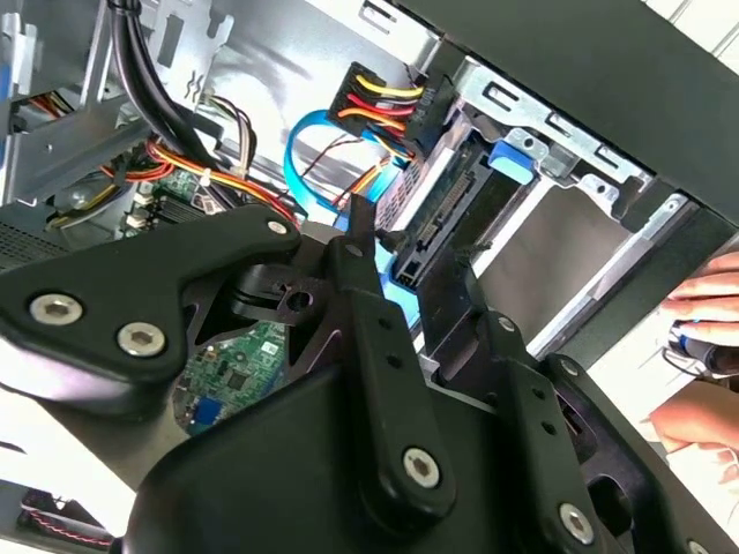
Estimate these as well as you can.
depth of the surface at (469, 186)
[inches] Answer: 7.2 in
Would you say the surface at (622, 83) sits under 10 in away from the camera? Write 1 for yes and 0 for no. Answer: 1
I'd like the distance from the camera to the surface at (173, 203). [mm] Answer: 333 mm
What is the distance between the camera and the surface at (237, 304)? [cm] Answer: 10.2 cm
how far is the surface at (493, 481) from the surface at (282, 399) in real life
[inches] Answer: 1.5 in
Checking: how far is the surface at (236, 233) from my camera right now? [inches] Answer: 3.9 in
